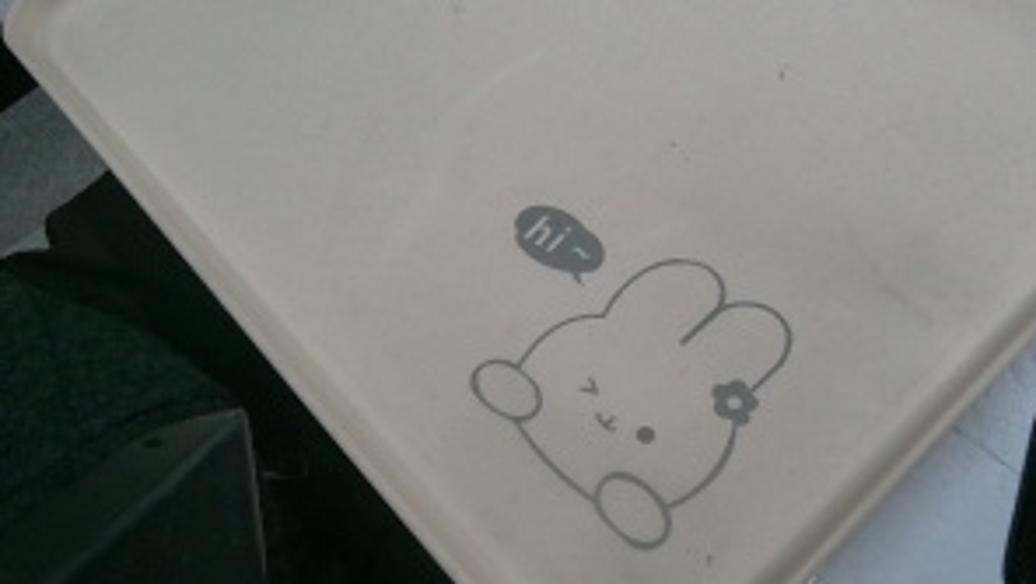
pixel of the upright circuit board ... not in frame
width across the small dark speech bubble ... 0.017 metres
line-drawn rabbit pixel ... <635, 400>
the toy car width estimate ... can't see any toy car
